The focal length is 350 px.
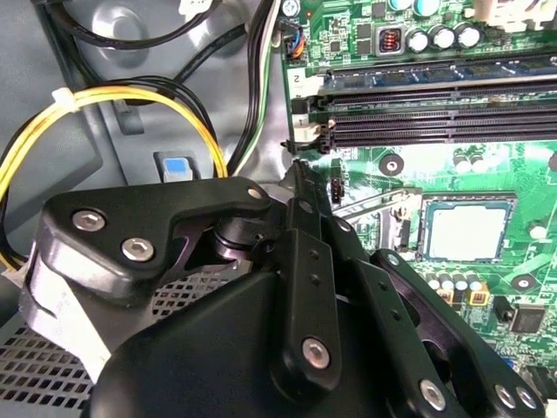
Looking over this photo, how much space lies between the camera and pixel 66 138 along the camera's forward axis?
17.1 centimetres

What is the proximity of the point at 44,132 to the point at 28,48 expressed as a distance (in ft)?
0.120

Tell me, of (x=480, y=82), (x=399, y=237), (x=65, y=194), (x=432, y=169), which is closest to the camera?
(x=65, y=194)

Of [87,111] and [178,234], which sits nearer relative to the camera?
[178,234]

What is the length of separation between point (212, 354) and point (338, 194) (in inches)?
4.96

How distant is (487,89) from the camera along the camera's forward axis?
0.141 metres

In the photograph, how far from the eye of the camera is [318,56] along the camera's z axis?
0.491 feet

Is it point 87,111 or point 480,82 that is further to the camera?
point 87,111

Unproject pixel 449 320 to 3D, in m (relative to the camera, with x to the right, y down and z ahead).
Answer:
(0.050, 0.033, 0.100)

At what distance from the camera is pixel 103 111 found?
19.4 centimetres

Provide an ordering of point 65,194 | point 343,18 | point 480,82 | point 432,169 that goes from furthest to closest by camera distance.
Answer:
point 432,169 > point 343,18 > point 480,82 > point 65,194

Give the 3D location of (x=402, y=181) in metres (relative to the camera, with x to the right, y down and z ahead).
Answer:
(0.063, -0.012, 0.174)

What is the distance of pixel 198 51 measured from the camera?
167 millimetres

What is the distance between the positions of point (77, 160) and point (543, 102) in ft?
0.716

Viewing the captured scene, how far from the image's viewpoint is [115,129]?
199 millimetres

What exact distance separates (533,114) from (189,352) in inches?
6.34

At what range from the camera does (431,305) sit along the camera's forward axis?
104 mm

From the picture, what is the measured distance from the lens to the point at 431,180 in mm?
171

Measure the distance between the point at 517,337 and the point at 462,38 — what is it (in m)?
0.189

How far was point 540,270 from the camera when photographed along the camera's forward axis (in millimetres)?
186

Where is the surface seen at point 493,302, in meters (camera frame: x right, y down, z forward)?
(0.129, 0.058, 0.204)

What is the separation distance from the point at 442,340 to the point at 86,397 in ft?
0.338

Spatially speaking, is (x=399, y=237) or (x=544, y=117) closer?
(x=544, y=117)
